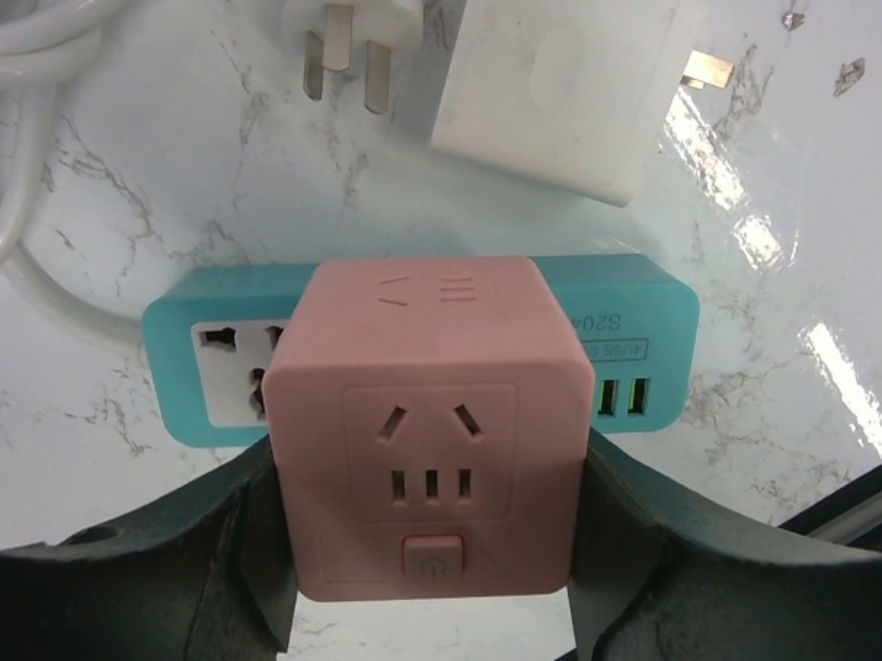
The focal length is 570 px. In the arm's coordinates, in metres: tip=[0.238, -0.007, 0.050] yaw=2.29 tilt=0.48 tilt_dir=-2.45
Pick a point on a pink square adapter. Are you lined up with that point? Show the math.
Pink square adapter: at (430, 382)
Going straight down, the gripper lands at: (434, 422)
Gap right in the picture: about -0.001 m
Gap up in the picture: about 0.031 m
Picture right, in the arm's axes = (cos(yaw), sin(yaw)) = (cos(2.29), sin(2.29)) = (-0.659, 0.752)
Picture up, in the arm's axes = (-sin(yaw), cos(yaw)) = (-0.752, -0.659)
Move = gap right * picture right + gap up * picture up = -0.001 * (-0.659, 0.752) + 0.031 * (-0.752, -0.659) = (-0.023, -0.021) m
Goal = tip + move = (0.238, -0.007) + (-0.023, -0.021) = (0.215, -0.028) m
Length of the move = sqrt((-0.023)^2 + (-0.021)^2) = 0.031 m
Lined up (within 0.02 m)? 0.031 >= 0.02, so no
